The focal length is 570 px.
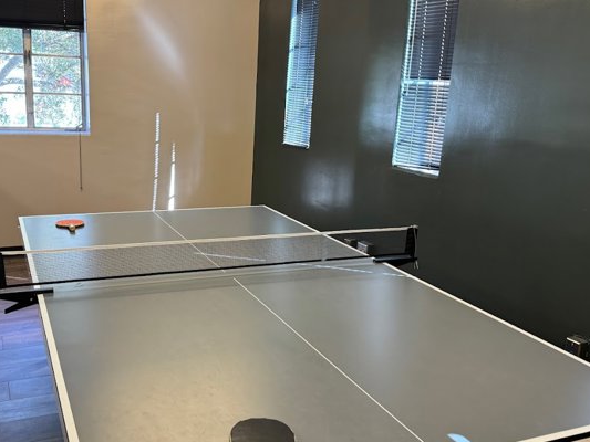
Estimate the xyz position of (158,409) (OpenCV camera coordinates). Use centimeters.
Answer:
(-30, 41, 122)

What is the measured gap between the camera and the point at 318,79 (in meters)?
4.41

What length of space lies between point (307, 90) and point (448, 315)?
3.05 m

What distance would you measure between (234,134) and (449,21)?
2.68 metres

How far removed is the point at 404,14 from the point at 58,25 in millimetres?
2863

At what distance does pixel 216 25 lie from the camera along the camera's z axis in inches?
206

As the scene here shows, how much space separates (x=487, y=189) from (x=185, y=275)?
5.51 ft

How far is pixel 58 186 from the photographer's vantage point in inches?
191

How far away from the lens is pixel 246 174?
222 inches

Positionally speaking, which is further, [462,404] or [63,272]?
[63,272]

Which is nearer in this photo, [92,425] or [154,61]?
[92,425]

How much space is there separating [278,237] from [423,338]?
43.1 inches

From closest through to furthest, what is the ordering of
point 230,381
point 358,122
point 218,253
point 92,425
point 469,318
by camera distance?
point 92,425
point 230,381
point 469,318
point 218,253
point 358,122

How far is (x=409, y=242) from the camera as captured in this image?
8.38 feet

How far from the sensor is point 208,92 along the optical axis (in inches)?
209

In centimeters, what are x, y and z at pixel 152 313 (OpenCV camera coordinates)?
(-46, 29, 178)

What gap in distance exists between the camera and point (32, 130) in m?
4.73

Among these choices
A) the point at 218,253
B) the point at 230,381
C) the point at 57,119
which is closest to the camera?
the point at 230,381

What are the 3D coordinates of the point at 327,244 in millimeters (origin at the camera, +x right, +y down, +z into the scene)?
(151, 115, 2767)

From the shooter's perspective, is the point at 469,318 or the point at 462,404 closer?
the point at 462,404

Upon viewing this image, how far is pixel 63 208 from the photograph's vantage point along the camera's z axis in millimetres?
4916

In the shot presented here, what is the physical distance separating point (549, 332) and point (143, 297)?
187cm

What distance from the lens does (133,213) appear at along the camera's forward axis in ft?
10.7
